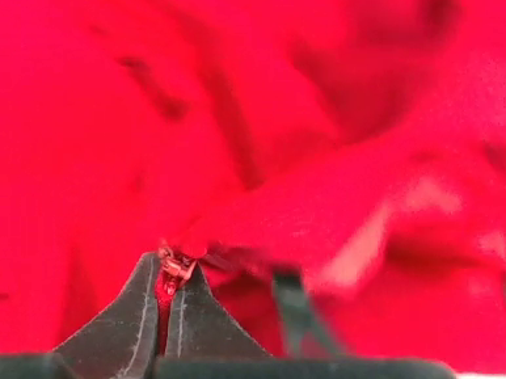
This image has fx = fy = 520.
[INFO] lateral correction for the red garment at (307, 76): right
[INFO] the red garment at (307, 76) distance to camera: 25.6 cm
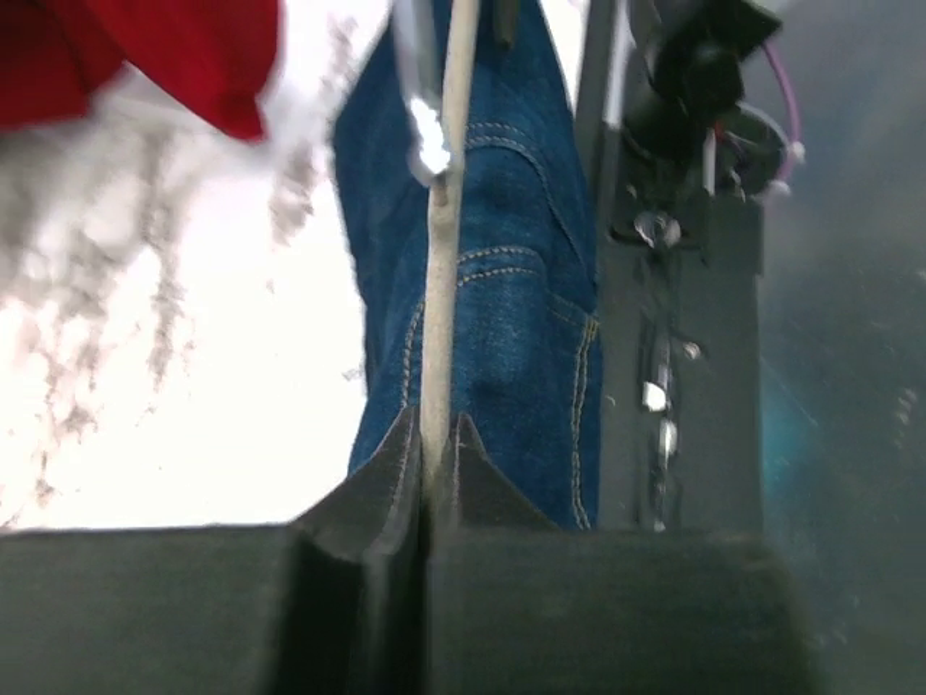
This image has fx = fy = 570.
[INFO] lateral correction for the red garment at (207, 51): left
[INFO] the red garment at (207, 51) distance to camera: 31.0 cm
